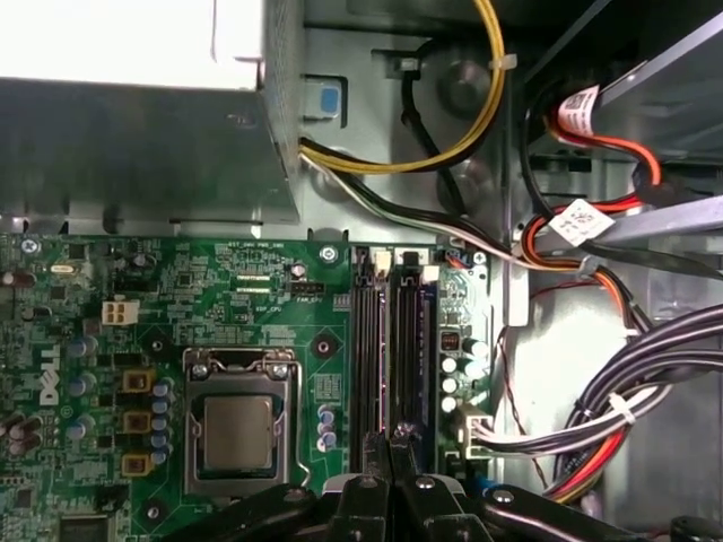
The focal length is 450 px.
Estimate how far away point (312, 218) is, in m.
0.220
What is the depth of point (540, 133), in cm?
20.1
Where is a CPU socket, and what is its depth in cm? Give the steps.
Pixel: (240, 407)
Opposite edges: (186, 422), (290, 422)
Size in pixels = 290 - 186 = 104 px
Physical size ≈ 4.6 cm
Distance = focal length · physical size / size in pixels = 450 · 4.6 / 104 = 19.9 cm
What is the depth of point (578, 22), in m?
0.177
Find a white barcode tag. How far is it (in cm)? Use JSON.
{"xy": [581, 223], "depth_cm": 14.6}
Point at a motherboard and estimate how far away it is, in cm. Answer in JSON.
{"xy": [184, 377], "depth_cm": 20.1}
